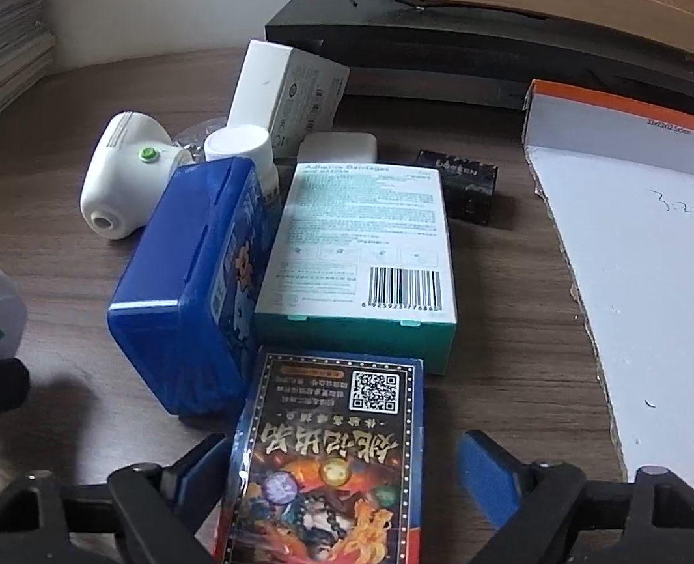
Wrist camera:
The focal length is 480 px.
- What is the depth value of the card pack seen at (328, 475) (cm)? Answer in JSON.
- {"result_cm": 13.2}
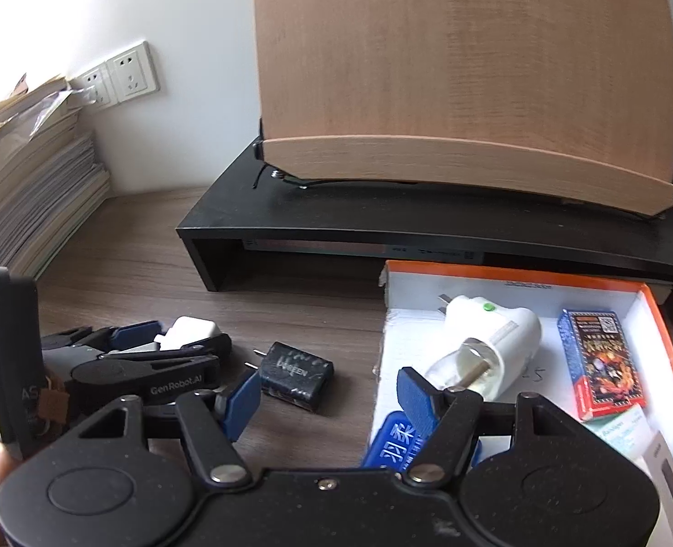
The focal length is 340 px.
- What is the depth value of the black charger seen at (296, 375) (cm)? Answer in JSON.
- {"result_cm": 21.3}
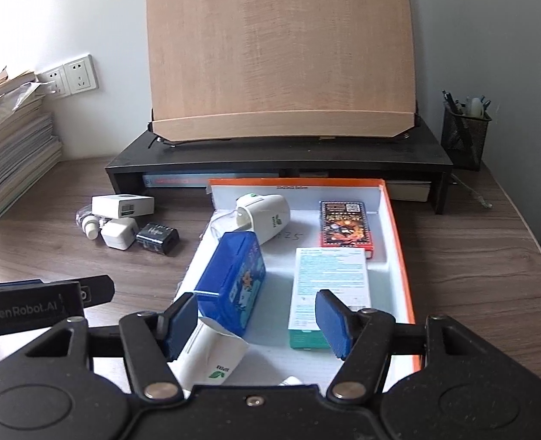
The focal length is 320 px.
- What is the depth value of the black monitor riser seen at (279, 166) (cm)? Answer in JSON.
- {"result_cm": 39.5}
